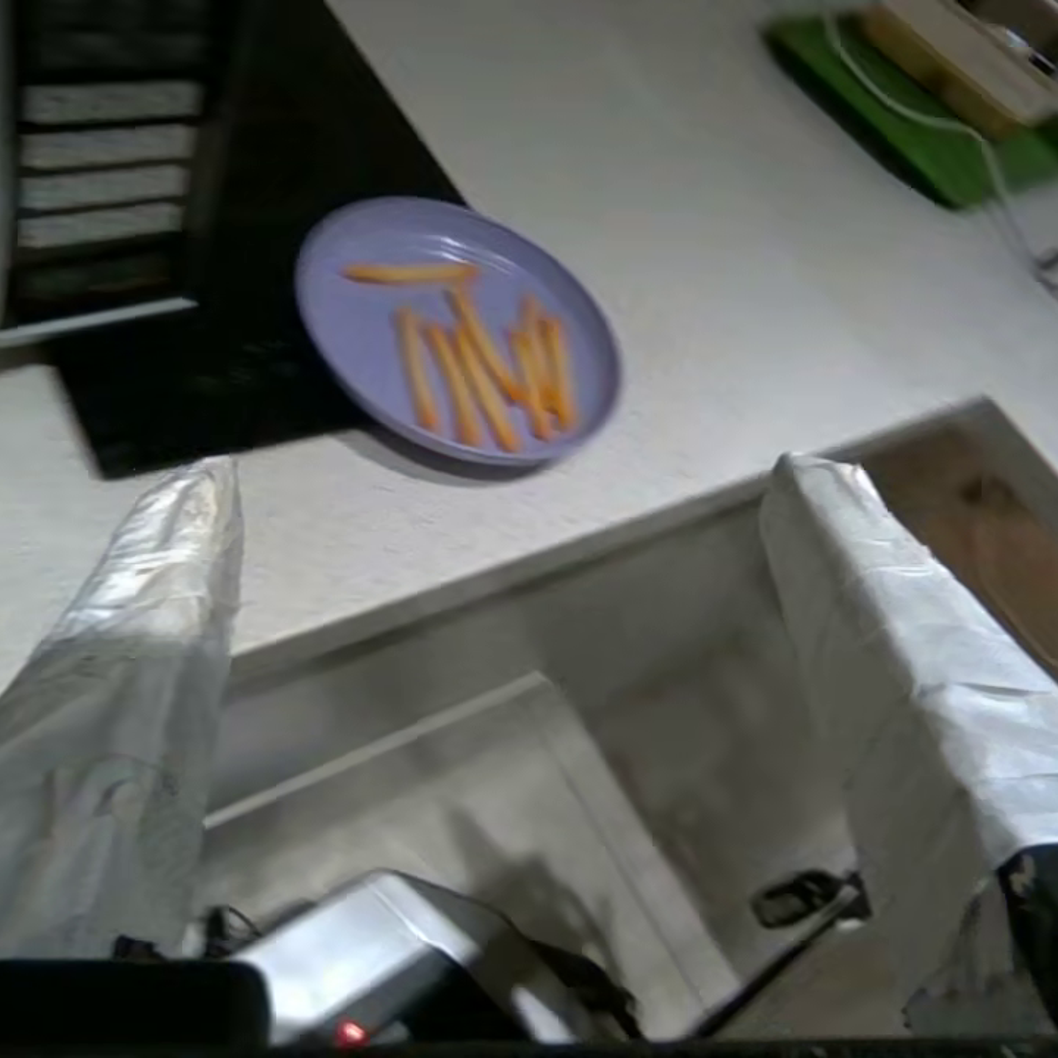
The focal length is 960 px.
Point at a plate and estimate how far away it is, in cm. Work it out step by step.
Pixel: (359, 324)
Opposite edges: (300, 248), (608, 416)
Apparent size = √((608 - 300)² + (416 - 248)²) = 351 px
Actual size ≈ 19.6 cm
Depth = focal length × actual size / apparent size = 960 × 19.6 / 351 = 53.6 cm
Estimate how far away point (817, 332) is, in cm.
68.8
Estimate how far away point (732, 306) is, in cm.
67.1
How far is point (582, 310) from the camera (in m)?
0.59
